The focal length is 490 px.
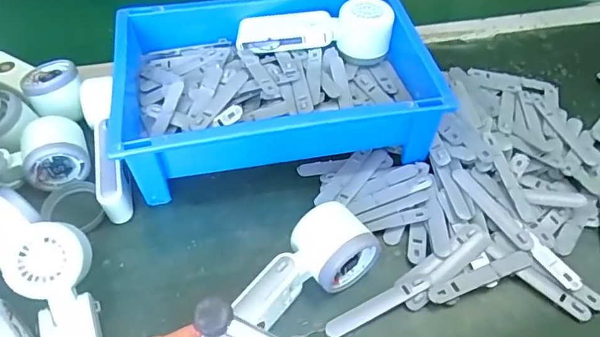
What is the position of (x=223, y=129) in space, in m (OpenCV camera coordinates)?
(-0.070, -0.036, 0.447)

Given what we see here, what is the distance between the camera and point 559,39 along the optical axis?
628 millimetres

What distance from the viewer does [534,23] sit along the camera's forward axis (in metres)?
0.655

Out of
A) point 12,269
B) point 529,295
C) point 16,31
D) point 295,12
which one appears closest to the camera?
point 12,269

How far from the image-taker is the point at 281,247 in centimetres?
43.7

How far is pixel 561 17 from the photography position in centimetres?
65.6

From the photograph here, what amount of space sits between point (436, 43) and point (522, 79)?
11.3 cm

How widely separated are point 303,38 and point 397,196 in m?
0.198

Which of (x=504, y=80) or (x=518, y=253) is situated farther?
(x=504, y=80)

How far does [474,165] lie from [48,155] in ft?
1.311

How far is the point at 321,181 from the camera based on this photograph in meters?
0.486

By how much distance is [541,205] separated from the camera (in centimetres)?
45.4

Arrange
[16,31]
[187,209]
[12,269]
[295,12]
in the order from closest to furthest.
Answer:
[12,269], [187,209], [295,12], [16,31]

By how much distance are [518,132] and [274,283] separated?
0.299 m

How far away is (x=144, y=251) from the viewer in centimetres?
43.9

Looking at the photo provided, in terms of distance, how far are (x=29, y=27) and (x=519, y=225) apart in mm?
839

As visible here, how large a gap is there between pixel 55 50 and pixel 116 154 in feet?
1.987

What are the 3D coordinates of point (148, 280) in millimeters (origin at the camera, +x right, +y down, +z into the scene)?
(-132, 97, 422)

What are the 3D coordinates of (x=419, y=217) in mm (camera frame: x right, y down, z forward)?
(109, 45, 449)

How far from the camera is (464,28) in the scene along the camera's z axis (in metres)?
0.644

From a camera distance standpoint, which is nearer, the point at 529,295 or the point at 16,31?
the point at 529,295

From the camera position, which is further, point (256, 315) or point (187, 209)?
point (187, 209)

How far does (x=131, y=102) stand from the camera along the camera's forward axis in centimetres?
48.4
